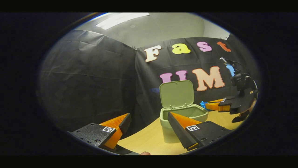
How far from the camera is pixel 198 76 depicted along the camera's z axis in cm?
64.3

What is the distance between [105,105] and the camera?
571 millimetres

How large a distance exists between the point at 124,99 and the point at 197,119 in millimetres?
748

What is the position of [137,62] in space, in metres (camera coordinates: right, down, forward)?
(-0.174, -0.404, 1.094)

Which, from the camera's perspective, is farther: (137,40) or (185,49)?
(137,40)

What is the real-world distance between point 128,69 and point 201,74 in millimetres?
904

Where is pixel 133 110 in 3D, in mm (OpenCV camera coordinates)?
(-198, 364, 872)

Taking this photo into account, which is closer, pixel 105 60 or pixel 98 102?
pixel 98 102

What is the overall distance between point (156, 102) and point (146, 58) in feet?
2.38

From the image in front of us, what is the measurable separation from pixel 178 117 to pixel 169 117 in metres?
0.02

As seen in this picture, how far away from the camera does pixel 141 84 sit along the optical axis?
1.00 meters

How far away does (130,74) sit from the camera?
96.0cm

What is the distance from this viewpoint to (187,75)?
710mm

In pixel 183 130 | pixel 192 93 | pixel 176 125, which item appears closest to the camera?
pixel 183 130

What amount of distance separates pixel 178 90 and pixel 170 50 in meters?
0.76

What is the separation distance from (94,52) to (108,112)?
27.07 inches

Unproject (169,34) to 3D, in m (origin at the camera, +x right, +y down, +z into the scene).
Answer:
(0.381, -1.100, 1.047)

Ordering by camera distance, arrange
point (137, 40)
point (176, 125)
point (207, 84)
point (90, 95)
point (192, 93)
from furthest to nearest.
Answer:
point (137, 40) > point (207, 84) > point (90, 95) > point (192, 93) > point (176, 125)

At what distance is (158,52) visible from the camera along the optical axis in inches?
37.31

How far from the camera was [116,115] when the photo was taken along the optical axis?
63.6 centimetres

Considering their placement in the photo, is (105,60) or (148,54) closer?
(105,60)

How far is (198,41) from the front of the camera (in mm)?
660

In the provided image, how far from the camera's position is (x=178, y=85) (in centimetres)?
38.5
